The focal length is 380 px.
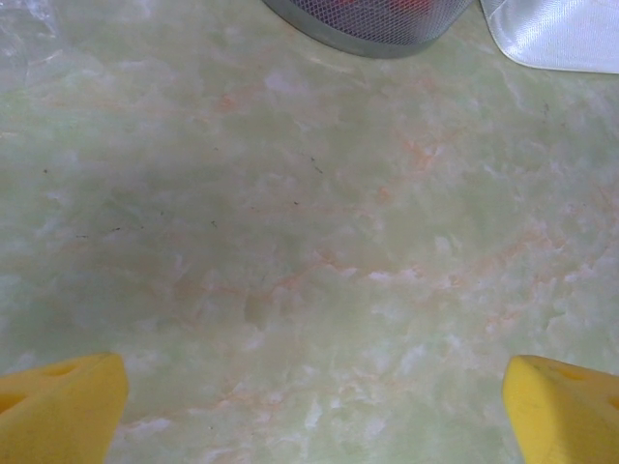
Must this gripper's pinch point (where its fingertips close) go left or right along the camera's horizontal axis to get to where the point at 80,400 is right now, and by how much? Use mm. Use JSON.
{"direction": "left", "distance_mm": 48}

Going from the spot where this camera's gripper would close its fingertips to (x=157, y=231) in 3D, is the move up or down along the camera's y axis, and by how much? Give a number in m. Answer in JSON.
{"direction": "up", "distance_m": 0.030}

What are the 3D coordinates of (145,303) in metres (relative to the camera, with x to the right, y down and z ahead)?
(-0.085, 0.037, 0.196)

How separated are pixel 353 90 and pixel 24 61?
0.675 feet

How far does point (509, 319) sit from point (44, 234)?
0.297 m

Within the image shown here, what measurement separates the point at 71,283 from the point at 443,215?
0.239 metres

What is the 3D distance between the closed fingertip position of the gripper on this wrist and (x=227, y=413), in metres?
0.126

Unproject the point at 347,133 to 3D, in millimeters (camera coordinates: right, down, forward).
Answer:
(27, -70, 271)

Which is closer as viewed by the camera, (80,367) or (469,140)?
(80,367)

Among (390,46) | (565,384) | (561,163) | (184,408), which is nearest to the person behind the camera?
(565,384)

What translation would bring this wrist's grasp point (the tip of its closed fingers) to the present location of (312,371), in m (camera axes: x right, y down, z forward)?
(0.001, 0.050, 0.120)

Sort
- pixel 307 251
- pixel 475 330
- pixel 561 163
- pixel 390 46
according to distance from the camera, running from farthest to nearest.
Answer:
pixel 561 163, pixel 390 46, pixel 475 330, pixel 307 251

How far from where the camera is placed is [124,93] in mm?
223

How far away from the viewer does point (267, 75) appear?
10.30 inches

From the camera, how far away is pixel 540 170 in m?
0.331

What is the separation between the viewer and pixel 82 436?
0.258 ft

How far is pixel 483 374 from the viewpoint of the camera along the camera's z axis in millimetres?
253

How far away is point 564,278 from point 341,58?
0.818 ft

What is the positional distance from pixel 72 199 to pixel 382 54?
0.800ft

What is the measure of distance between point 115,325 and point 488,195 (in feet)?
0.904

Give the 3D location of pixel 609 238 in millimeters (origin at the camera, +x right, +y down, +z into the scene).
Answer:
(270, 6, 338)

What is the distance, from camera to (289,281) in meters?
0.226

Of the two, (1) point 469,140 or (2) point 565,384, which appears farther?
(1) point 469,140

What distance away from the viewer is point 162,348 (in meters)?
0.193

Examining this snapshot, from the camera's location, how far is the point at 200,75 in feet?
0.800

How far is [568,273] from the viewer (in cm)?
30.8

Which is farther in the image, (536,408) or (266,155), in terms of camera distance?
(266,155)
